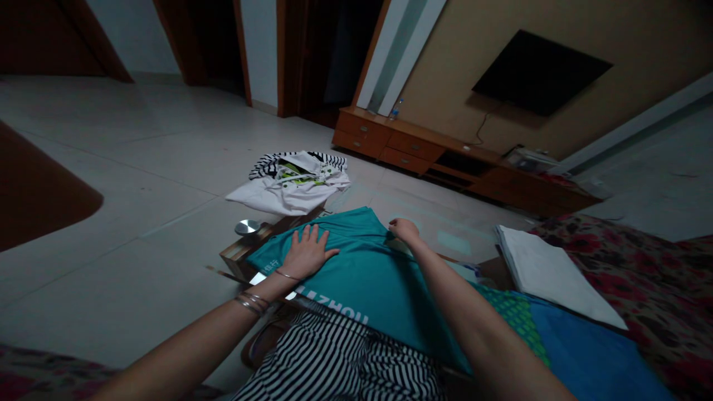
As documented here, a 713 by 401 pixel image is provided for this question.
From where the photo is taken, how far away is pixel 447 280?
0.932 ft

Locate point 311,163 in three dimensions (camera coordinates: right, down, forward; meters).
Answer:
(-0.153, -0.179, 0.553)

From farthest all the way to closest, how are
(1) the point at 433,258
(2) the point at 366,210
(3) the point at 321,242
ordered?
(2) the point at 366,210
(3) the point at 321,242
(1) the point at 433,258

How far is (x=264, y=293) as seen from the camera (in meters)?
0.268

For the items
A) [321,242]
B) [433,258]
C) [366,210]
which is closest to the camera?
[433,258]

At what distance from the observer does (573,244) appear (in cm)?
89.1

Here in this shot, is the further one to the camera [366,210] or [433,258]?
[366,210]

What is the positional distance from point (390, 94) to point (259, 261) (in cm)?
206.9

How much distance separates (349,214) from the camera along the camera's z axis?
527 millimetres

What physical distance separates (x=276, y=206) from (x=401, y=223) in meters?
0.336

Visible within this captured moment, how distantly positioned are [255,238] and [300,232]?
15.1 cm

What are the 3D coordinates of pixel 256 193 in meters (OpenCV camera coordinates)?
(-0.288, -0.048, 0.489)

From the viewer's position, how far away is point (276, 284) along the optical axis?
0.935 ft

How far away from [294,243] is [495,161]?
2024 mm

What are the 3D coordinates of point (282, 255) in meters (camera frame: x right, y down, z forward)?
(-0.163, 0.139, 0.368)

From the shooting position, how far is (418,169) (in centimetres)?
177.9

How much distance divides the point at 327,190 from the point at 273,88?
226.2 cm

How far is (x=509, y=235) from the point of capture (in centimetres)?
66.9

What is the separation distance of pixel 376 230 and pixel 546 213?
2.456 m

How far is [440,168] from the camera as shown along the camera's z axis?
1725 millimetres

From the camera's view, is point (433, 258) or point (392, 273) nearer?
point (433, 258)

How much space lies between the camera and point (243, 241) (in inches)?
17.95
